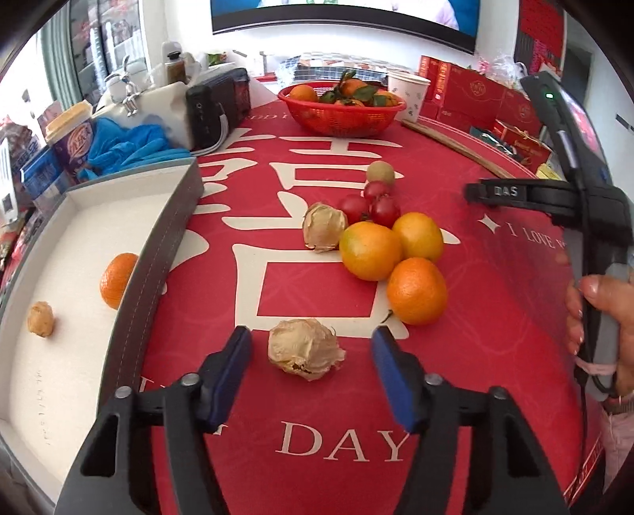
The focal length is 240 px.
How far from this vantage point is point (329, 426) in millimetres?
98

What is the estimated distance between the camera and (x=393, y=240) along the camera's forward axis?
12.7 centimetres

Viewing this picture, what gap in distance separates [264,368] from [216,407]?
52 mm

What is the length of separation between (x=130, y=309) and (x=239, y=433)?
8.5cm

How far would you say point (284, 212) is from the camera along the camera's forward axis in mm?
184

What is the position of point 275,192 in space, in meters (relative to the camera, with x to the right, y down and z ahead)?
(-0.030, -0.067, 0.199)

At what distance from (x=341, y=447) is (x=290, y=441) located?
0.96 inches

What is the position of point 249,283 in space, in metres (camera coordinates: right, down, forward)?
(-0.038, 0.008, 0.146)

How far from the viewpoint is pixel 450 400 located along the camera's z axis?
0.061m

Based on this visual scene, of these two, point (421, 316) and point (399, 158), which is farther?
point (399, 158)

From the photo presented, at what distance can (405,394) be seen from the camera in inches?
2.72

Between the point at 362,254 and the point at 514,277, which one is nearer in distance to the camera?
the point at 362,254

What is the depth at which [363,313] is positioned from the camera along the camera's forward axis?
13.4 cm

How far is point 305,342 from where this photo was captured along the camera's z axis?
99mm

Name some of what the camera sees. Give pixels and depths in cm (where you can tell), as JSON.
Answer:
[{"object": "papery husked fruit", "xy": [304, 350], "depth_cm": 9.8}, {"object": "black radio", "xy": [218, 105], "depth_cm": 21.4}, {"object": "white tray", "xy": [60, 380]}, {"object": "kiwi", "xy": [380, 172], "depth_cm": 18.6}, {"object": "small brown fruit", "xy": [41, 319]}]

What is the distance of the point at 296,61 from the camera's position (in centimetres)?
105.8

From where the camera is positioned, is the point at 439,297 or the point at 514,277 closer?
the point at 439,297

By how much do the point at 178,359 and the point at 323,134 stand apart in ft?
0.942
